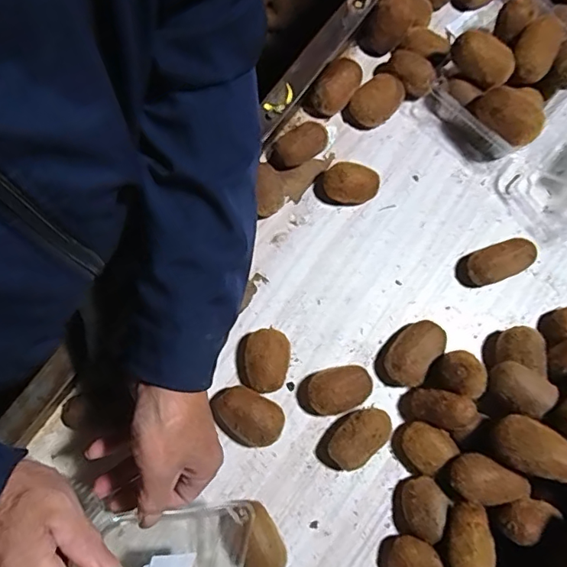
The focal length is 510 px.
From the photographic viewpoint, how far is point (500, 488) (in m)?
0.44

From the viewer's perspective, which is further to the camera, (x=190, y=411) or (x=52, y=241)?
(x=190, y=411)

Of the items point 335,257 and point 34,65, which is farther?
point 335,257

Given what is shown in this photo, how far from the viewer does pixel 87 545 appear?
0.33m

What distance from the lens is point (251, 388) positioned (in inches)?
18.96

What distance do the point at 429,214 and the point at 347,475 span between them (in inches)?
11.18

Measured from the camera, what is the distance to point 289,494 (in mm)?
487

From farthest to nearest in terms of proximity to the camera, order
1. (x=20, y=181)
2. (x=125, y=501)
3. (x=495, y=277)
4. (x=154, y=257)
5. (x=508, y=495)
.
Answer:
1. (x=495, y=277)
2. (x=508, y=495)
3. (x=125, y=501)
4. (x=154, y=257)
5. (x=20, y=181)

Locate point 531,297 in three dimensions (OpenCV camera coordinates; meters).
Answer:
(0.257, 0.016, 0.543)

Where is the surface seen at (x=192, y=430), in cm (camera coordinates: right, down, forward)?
(-6.4, 10.3, 34.7)

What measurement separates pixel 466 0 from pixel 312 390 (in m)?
0.47

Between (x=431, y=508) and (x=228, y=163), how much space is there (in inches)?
13.94

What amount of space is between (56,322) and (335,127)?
14.51 inches

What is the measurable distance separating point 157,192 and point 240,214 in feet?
0.18

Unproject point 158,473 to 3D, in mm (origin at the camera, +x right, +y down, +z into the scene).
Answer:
(-85, 129, 336)

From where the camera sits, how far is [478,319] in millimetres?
530

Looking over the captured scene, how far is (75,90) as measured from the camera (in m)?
0.23

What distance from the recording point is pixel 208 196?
33.2 cm

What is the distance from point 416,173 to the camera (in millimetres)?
564

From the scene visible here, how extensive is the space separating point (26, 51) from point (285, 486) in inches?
16.56

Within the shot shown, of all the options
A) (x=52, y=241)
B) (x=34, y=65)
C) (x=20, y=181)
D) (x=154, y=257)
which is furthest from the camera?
(x=154, y=257)

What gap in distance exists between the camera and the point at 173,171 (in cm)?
32.6

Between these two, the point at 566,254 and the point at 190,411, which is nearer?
the point at 190,411
